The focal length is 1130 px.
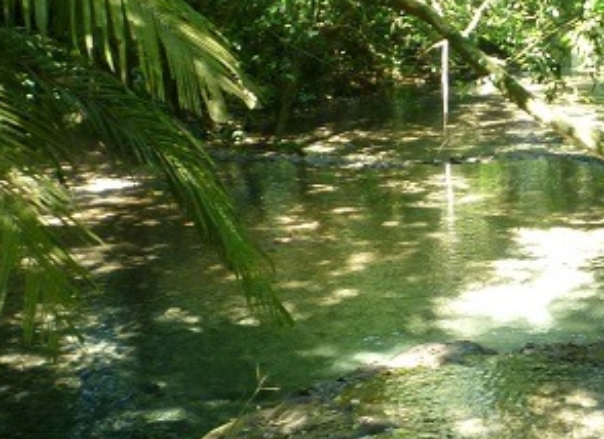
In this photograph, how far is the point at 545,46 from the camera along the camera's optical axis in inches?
416

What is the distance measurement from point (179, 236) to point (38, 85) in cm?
629

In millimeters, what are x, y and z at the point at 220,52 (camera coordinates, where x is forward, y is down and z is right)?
(4384, -629, -301)

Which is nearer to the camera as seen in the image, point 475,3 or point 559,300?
point 559,300

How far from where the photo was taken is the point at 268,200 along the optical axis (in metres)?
12.8

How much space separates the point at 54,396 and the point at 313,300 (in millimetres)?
2334

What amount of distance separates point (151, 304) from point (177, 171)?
4.37 meters

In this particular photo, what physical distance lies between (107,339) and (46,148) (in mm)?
3894

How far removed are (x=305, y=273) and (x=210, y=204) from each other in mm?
4793

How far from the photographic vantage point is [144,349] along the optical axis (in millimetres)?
8037

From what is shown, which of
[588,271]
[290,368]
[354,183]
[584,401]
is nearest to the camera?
[584,401]

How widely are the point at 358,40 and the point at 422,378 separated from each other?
11553mm

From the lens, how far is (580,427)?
5.89 metres

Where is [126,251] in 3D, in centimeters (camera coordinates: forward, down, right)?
(1076, 30, -163)

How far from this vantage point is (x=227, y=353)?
25.9ft

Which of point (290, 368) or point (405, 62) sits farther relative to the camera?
point (405, 62)

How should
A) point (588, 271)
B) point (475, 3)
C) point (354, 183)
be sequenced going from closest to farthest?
point (588, 271)
point (475, 3)
point (354, 183)

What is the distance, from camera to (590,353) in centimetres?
700

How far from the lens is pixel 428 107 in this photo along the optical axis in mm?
19207

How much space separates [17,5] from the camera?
5.50 meters

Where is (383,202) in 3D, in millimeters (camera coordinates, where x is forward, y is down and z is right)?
(12374, -188, 888)

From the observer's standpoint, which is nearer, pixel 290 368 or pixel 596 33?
pixel 290 368

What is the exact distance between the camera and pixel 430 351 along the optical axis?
7.30 metres
